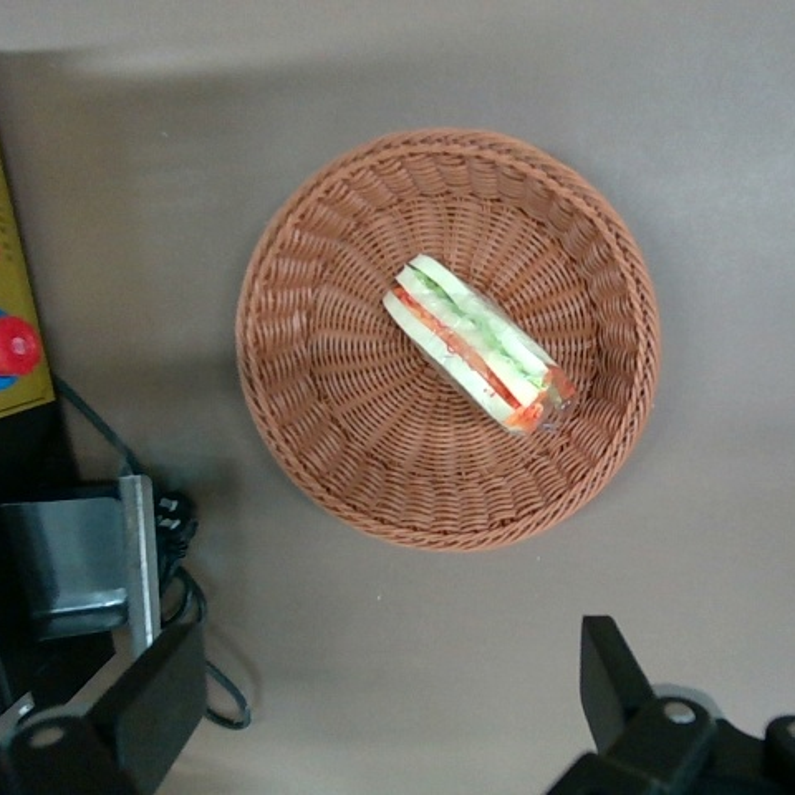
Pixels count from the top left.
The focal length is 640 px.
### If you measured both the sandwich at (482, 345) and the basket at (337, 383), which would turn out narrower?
sandwich

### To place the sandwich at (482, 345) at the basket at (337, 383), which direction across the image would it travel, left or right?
left

